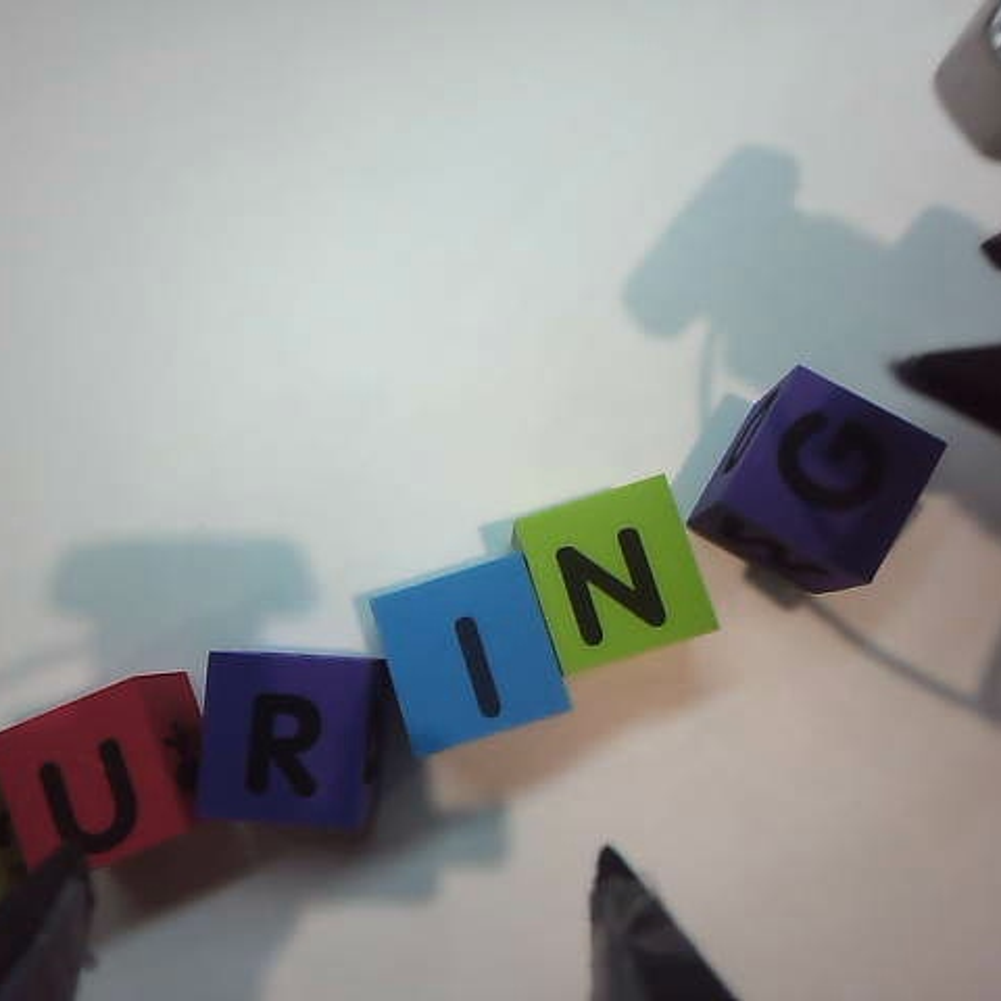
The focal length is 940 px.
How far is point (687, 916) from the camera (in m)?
0.32
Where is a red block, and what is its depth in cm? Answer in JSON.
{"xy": [92, 772], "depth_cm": 26.9}
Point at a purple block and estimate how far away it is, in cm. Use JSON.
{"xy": [812, 495], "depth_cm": 28.5}
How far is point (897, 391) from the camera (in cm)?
33.9
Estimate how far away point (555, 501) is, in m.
0.34
